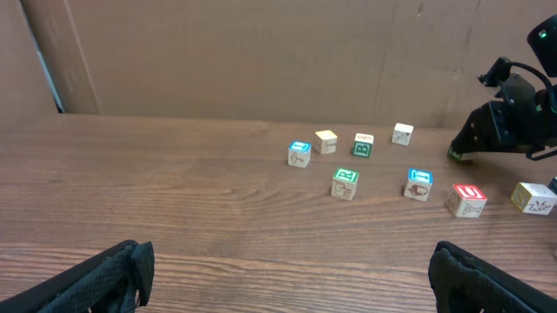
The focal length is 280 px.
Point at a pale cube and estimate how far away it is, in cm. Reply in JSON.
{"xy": [533, 198], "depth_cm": 35.6}
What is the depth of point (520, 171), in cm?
45.5
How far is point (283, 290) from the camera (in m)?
0.266
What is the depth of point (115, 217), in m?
0.349
